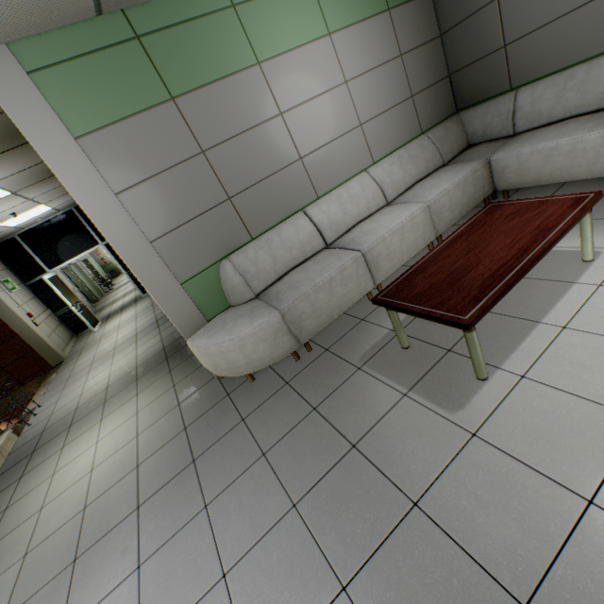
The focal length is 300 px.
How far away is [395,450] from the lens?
5.93 ft

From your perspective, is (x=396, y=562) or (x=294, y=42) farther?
(x=294, y=42)

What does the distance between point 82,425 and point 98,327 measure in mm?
6228

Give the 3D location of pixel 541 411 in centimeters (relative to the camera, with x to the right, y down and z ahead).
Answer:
(128, 59, 162)

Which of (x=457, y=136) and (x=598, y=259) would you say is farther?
(x=457, y=136)

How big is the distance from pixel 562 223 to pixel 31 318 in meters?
10.4

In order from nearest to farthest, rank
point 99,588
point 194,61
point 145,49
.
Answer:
point 99,588 < point 145,49 < point 194,61

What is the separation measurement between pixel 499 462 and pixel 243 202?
3095 mm

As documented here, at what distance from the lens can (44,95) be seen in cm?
243

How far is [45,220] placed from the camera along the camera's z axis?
8.62 meters

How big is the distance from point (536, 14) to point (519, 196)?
194 cm

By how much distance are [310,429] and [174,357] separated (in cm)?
311

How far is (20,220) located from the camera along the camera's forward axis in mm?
7348

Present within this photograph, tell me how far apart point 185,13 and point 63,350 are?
8544 millimetres

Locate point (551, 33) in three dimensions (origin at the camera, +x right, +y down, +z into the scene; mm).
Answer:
(2793, -3004, 3379)

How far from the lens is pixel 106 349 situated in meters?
6.77

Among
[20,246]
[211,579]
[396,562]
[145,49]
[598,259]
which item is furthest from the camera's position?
[20,246]

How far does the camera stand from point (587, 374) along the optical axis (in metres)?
1.67

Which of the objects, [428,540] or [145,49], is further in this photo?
[145,49]

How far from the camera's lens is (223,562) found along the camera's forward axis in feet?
5.66

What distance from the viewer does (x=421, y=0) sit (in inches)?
155

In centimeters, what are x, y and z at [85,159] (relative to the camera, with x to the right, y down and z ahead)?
(-186, -122, 260)

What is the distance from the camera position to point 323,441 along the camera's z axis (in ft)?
6.89
